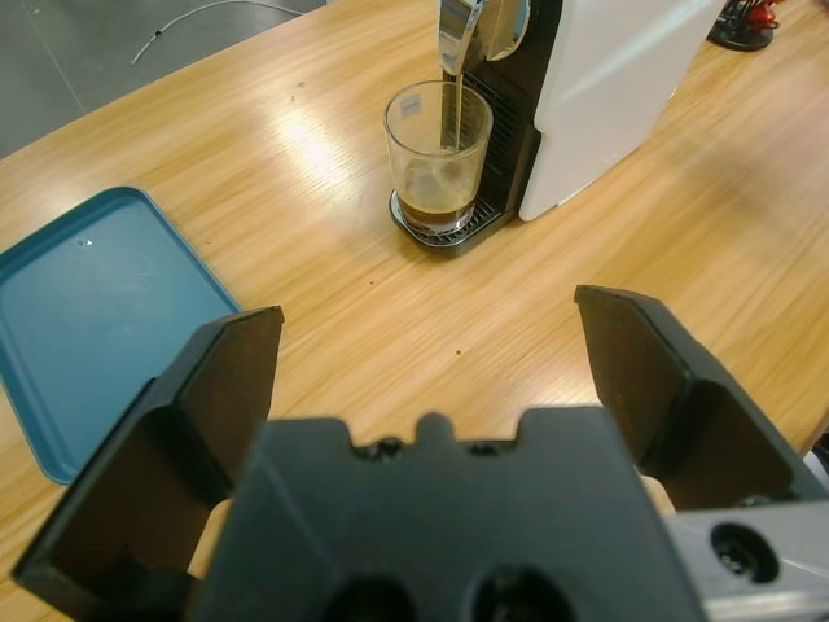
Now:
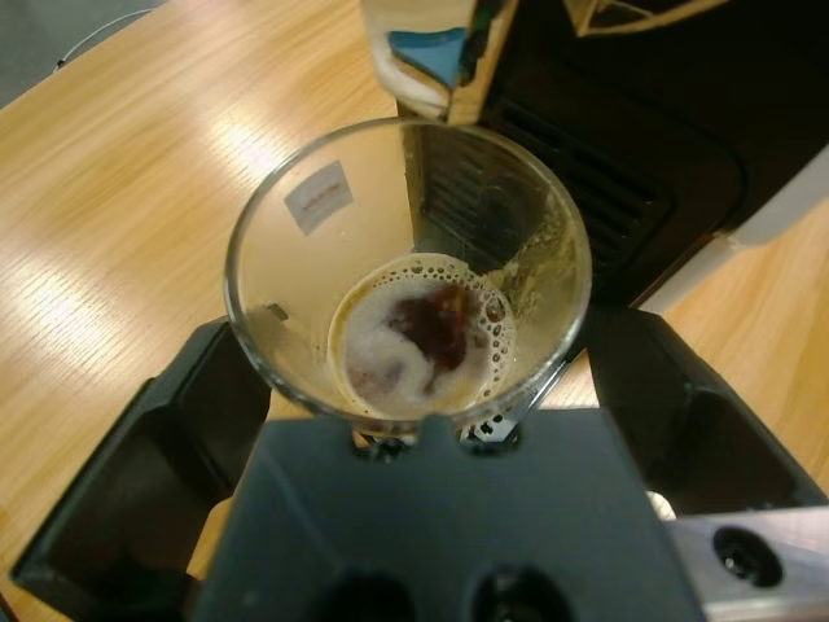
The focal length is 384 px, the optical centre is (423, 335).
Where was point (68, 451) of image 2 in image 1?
[254, 229]
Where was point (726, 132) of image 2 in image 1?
[523, 89]
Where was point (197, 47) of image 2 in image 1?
[330, 43]
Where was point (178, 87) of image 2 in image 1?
[317, 65]
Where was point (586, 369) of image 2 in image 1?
[515, 230]
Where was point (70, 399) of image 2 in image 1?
[256, 208]
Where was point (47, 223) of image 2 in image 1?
[240, 125]
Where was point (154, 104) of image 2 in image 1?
[303, 72]
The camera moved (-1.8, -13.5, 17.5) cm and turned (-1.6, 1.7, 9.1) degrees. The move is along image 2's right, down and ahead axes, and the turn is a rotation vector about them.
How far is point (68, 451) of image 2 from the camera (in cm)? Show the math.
Same point in image 1: (254, 229)
Lens distortion: small
Without the rotation = (254, 229) rotated by (1.6, -1.7, -9.1) degrees = (223, 245)
Shift in y = 245 − 451 = -206 px
Pixels from centre = 245 − 335 = -90 px
Depth = (focal length × move down − pixels from centre × move ahead) / shift = (384 × (-13.5) − (-90) × 17.5) / (-206) = (-5184 − (-1575)) / (-206) = -3609 / (-206) = 17.5 cm
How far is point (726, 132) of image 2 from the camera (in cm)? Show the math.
Same point in image 1: (523, 89)
Lens distortion: small
Without the rotation = (523, 89) rotated by (1.6, -1.7, -9.1) degrees = (471, 63)
Shift in x = 471 − 726 = -255 px
Pixels from centre = 471 − 423 = 48 px
Depth = (focal length × move right − pixels from centre × move ahead) / shift = (384 × (-1.8) − 48 × 17.5) / (-255) = (-691.2 − 840) / (-255) = -1531.2 / (-255) = 6.0 cm
